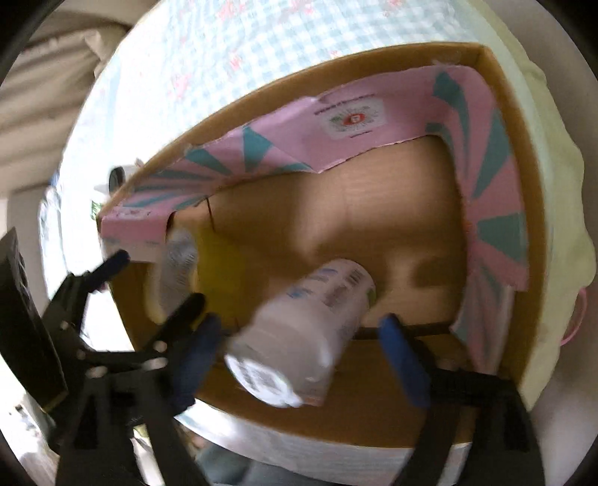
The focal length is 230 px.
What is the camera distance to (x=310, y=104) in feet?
0.239

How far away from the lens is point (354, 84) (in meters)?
0.062

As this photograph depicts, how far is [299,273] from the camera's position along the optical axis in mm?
190

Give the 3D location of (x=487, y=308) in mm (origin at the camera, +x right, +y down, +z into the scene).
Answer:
(91, 26, 81)

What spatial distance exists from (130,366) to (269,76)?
0.243 m

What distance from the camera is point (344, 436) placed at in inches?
3.66

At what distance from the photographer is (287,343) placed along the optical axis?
0.318 feet

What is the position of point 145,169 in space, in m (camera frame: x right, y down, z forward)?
(-0.088, -0.049, 0.102)

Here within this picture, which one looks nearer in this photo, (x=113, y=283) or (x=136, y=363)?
(x=136, y=363)

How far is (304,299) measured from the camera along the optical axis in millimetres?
119

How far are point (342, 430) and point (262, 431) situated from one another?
281 mm

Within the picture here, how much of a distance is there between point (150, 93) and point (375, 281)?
1.294 ft

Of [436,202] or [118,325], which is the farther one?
[118,325]

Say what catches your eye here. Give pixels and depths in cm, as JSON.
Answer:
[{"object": "bottle", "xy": [299, 337], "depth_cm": 10.1}]

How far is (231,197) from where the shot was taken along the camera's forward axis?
0.200 metres

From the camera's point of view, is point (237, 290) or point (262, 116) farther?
point (237, 290)

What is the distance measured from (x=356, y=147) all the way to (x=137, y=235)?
0.764ft

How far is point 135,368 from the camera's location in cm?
9.4
